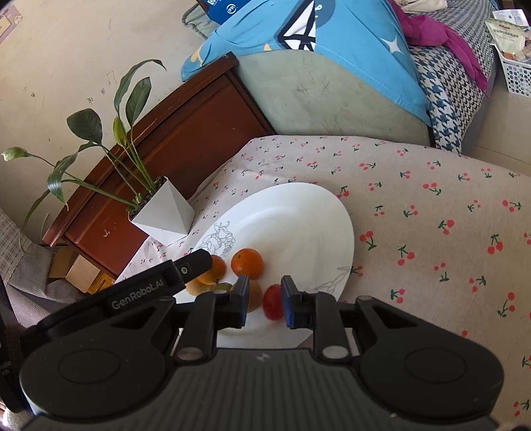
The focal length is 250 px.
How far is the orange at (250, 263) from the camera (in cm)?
23.4
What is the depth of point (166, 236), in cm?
38.0
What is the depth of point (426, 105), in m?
0.240
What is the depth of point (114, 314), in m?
0.091
